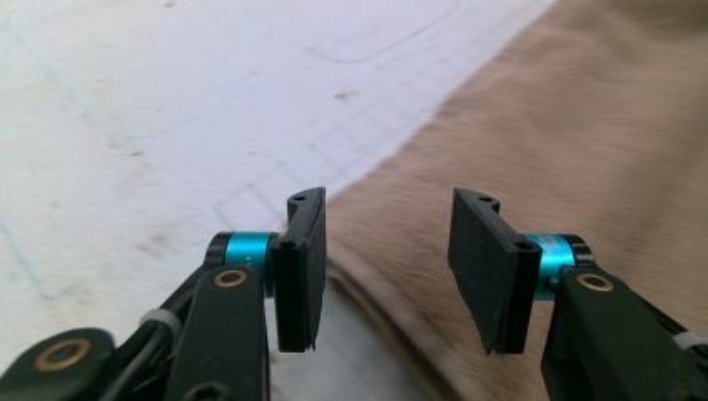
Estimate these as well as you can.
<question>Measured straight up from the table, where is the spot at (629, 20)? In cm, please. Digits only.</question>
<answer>1.6</answer>
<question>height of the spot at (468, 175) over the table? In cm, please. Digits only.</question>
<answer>0.0</answer>
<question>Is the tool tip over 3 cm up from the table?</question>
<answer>yes</answer>
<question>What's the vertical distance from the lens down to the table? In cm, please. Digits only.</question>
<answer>14.2</answer>
